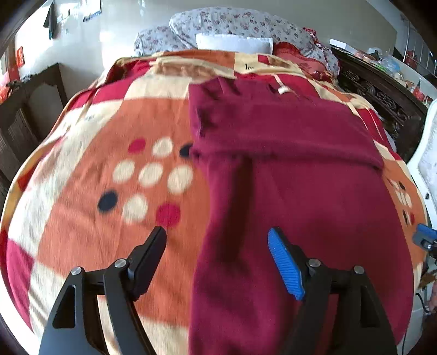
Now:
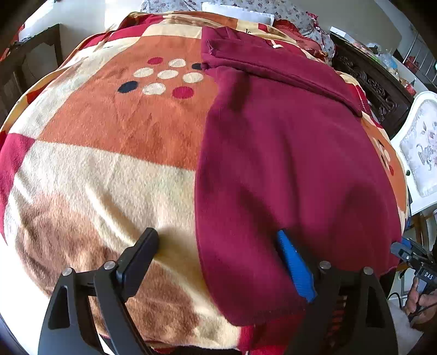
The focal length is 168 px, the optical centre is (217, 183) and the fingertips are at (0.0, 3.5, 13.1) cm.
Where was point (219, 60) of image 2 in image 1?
[210, 146]
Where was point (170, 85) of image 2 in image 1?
[152, 200]
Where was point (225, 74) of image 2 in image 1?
[218, 176]
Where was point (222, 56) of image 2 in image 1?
[214, 139]
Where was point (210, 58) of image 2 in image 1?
[199, 143]
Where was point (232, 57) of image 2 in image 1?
[226, 138]
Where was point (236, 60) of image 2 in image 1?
[232, 143]
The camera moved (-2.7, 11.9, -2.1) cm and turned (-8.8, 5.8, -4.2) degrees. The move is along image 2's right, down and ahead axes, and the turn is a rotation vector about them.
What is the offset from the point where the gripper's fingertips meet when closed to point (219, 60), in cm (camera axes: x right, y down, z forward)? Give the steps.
In image 1: (210, 146)
Lens distortion: too large to triangulate
Depth by eye ≈ 21.5 cm
Right of the camera ≈ 0.3 cm
Down from the camera ≈ -19.7 cm
Offset = (right, down, depth) - fingertips = (0.3, -19.7, 21.5) - (0.0, 3.5, 13.1) = (0.3, -23.2, 8.4) cm
If I closed now, would that point be between the fingertips? no
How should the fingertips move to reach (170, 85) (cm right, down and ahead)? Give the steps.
In image 1: (152, 200)
Lens distortion: too large to triangulate
Depth by eye ≈ 19.5 cm
Right of the camera ≈ -6.5 cm
Down from the camera ≈ -13.4 cm
Offset = (right, down, depth) - fingertips = (-6.5, -13.4, 19.5) - (0.0, 3.5, 13.1) = (-6.5, -16.9, 6.4) cm
If I closed now, would that point be between the fingertips? no
